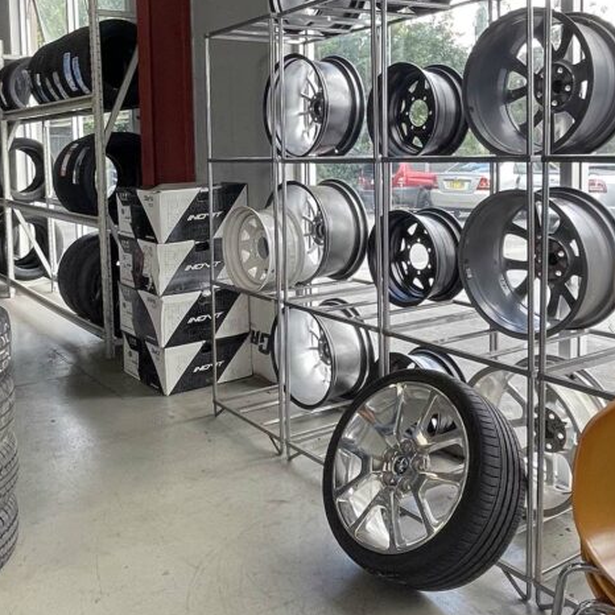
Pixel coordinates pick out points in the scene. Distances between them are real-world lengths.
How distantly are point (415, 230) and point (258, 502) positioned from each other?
125cm

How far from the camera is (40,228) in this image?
6338mm

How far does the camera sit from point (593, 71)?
213 cm

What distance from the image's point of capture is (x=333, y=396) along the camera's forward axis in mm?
3495

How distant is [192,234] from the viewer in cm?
368

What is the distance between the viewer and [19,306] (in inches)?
232

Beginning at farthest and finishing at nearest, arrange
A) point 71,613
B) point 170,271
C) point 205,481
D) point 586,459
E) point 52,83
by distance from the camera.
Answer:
point 52,83 → point 170,271 → point 205,481 → point 71,613 → point 586,459

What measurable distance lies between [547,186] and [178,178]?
9.04 feet

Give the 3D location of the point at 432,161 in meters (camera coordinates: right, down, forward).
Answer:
(0.43, -0.53, 2.53)

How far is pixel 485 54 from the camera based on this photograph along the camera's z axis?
2.34m

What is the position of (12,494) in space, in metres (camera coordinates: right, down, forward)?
(-0.99, 0.62, 2.29)

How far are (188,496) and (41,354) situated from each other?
7.29ft

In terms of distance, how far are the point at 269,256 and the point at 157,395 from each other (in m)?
1.17

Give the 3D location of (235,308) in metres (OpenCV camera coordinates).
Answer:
(-0.43, -0.01, 3.98)

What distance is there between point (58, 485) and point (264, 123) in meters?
2.00

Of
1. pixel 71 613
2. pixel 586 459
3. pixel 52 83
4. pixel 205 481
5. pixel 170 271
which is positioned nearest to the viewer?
pixel 586 459

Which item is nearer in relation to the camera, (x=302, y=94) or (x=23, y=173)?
(x=302, y=94)

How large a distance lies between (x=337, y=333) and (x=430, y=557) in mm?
1415

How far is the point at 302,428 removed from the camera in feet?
11.3

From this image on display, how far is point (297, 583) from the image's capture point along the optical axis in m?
2.30

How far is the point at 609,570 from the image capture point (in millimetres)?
1390

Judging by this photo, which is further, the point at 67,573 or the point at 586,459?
the point at 67,573

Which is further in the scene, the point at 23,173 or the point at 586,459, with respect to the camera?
the point at 23,173
